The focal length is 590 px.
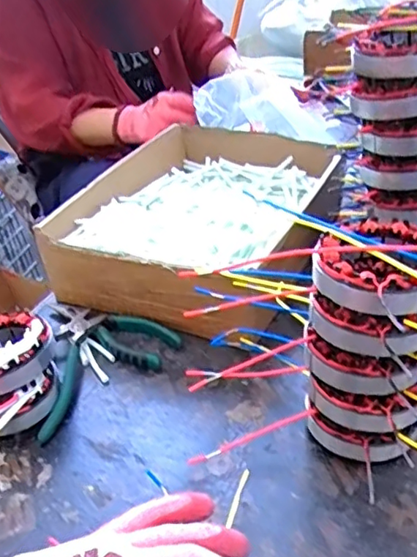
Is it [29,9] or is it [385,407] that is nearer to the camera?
[385,407]

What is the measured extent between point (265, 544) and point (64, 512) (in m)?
0.149

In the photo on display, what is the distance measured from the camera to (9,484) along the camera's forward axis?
0.443 metres

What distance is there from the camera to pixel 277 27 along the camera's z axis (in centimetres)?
152.4

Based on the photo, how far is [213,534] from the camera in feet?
1.108

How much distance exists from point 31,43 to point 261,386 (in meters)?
0.775

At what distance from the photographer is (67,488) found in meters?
0.438

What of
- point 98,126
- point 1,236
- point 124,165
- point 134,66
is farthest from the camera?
point 1,236

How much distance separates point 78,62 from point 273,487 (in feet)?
2.910

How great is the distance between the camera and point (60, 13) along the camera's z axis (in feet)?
3.382

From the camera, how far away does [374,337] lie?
1.227ft

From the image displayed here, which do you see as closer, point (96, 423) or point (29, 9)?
point (96, 423)

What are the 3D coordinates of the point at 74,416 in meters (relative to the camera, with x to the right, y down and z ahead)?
(-0.114, 0.118, 0.497)

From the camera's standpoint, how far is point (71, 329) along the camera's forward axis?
0.565m

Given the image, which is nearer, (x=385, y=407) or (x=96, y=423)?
(x=385, y=407)

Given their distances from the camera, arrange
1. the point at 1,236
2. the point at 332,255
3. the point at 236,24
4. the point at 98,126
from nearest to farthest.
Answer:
1. the point at 332,255
2. the point at 98,126
3. the point at 1,236
4. the point at 236,24

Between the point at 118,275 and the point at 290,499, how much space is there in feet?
0.875

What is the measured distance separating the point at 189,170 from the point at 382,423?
0.469 meters

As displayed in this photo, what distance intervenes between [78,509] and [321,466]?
18.4cm

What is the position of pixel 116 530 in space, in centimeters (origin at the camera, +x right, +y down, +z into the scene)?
(-5.4, 14.8, 33.8)

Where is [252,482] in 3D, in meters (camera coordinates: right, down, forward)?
(0.032, 0.152, 0.430)

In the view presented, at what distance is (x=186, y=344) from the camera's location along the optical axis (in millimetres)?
560

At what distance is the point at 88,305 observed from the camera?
0.608 m
